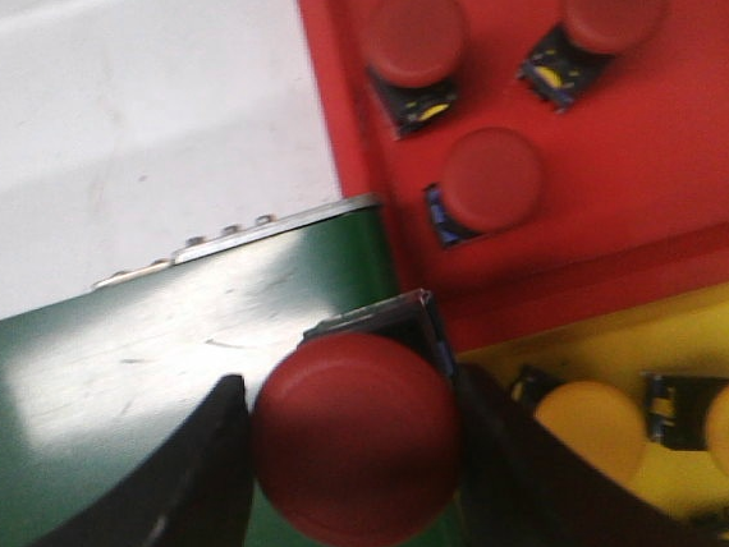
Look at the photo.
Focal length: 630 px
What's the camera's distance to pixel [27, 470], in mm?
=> 233 mm
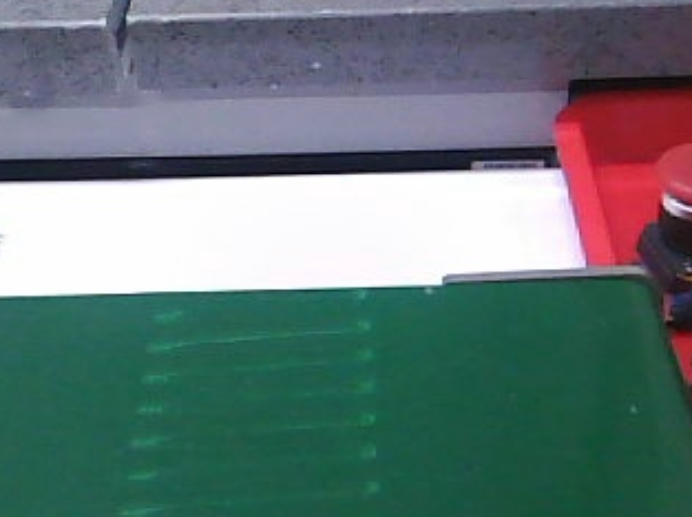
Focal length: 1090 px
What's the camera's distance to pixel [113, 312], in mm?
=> 399 mm
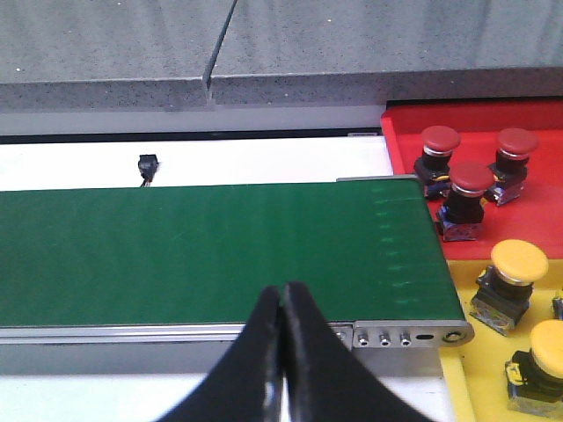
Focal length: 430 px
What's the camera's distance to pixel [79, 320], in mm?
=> 314 mm
